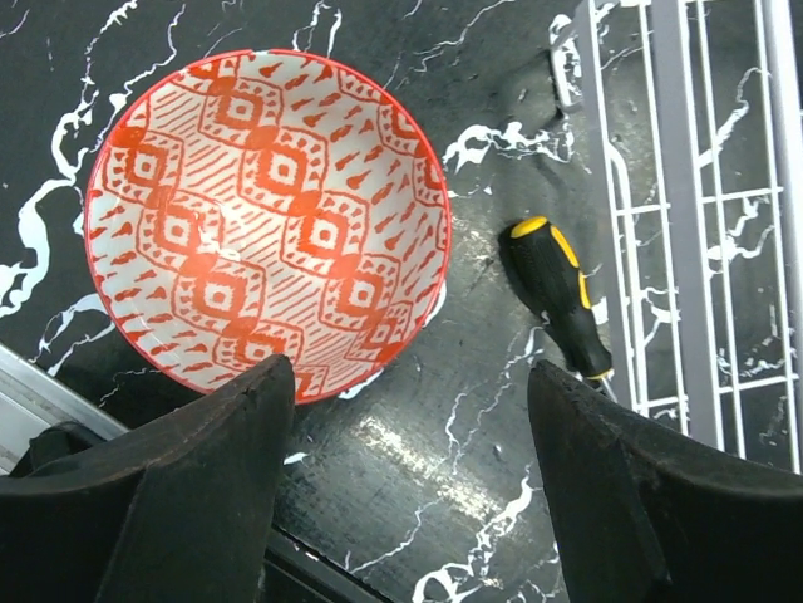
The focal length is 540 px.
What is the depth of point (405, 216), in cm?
20.8
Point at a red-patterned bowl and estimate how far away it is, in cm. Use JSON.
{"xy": [267, 226], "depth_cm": 22.2}
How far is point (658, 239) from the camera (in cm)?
27.8
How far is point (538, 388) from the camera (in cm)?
13.6
